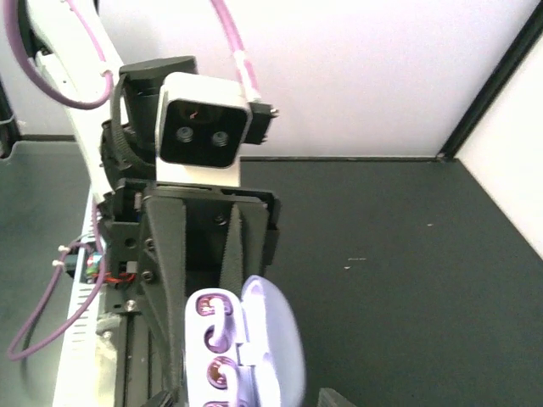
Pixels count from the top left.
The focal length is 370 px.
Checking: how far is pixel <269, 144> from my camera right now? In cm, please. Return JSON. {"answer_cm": 84}
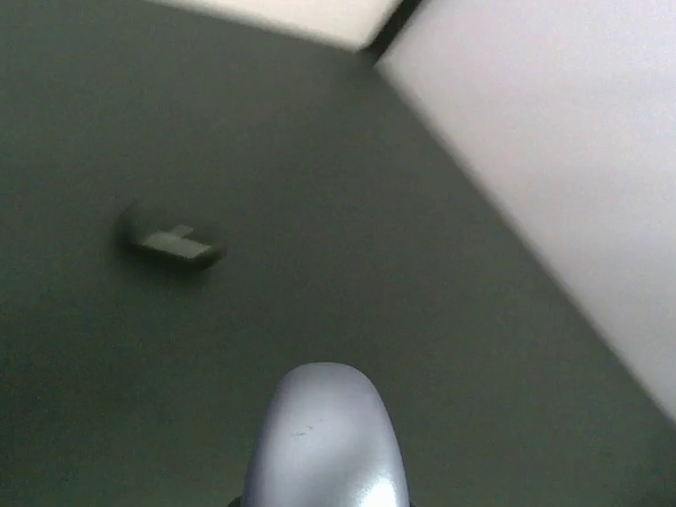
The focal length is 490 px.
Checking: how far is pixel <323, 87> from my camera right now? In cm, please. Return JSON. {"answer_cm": 62}
